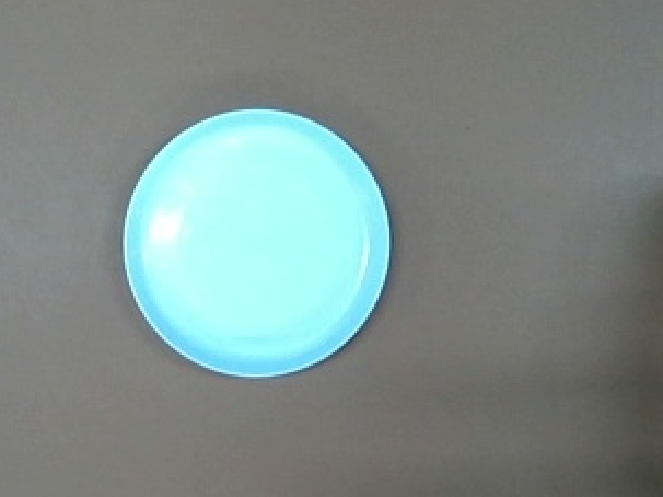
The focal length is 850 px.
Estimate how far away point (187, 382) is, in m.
0.62
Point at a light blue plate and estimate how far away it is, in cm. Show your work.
Position in the image: (259, 237)
Opposite edges: (257, 110), (257, 375)
Apparent size = 375 − 110 = 265 px
True size ≈ 18.5 cm
Distance = focal length × true size ÷ apparent size = 850 × 18.5 ÷ 265 = 59.3 cm
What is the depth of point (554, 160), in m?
0.60
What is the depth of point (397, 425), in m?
0.62
